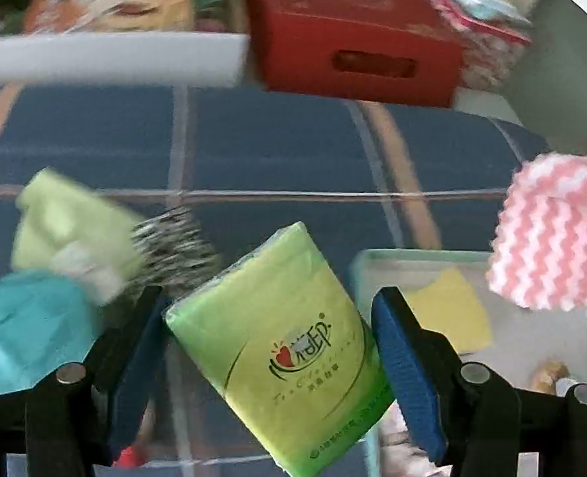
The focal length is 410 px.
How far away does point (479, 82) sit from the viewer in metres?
0.709

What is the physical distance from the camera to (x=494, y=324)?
0.338 m

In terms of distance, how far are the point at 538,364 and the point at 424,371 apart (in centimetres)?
33.1

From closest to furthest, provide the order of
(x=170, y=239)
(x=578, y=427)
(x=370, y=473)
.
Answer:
(x=578, y=427), (x=370, y=473), (x=170, y=239)

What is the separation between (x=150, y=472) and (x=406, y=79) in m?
0.594

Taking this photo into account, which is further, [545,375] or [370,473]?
[545,375]

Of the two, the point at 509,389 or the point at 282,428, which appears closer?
the point at 509,389

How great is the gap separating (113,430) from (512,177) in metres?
0.516

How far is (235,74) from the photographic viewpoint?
46.8 cm

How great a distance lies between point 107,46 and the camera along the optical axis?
1.282ft

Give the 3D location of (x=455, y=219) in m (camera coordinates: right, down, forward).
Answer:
(0.168, -0.016, 0.399)

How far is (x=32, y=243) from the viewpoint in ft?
0.906

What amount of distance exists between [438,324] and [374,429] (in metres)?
0.095

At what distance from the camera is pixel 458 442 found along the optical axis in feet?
0.219

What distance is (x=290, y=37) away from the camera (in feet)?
1.609

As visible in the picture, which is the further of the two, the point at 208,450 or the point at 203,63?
the point at 203,63

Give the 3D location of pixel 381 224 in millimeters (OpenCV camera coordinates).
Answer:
(82, -12, 375)

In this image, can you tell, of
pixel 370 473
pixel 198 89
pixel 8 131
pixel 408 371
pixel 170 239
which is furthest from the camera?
pixel 198 89

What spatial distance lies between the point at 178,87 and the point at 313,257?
1.219 feet

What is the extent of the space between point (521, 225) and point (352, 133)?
9.93 inches

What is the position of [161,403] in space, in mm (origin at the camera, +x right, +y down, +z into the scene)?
(-87, 114, 251)

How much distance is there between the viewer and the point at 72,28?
0.412 metres

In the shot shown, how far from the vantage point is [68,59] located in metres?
0.387
